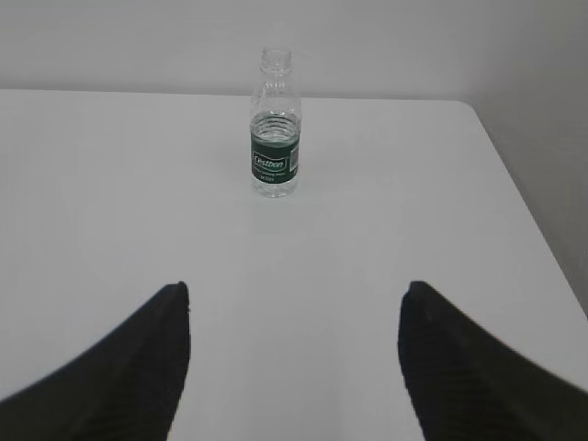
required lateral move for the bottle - left
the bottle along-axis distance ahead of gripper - 38.7 cm
